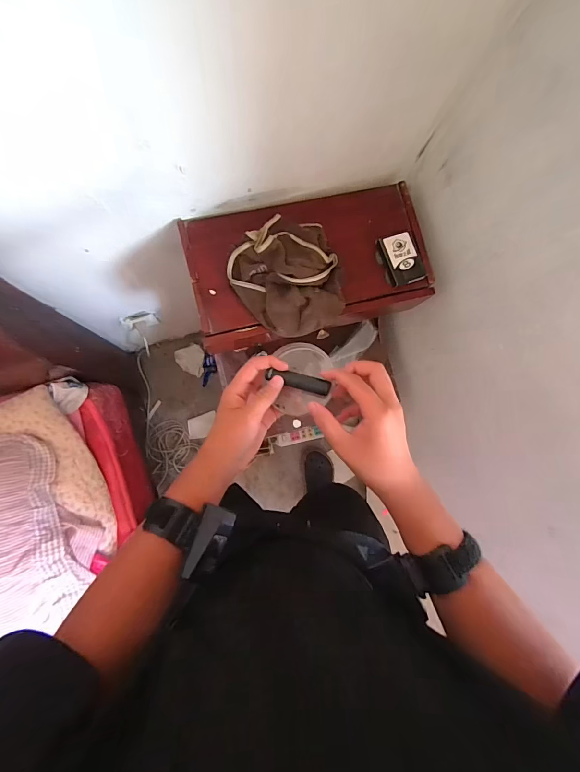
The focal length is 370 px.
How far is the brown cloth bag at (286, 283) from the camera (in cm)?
59.2
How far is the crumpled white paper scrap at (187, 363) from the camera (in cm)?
127.1
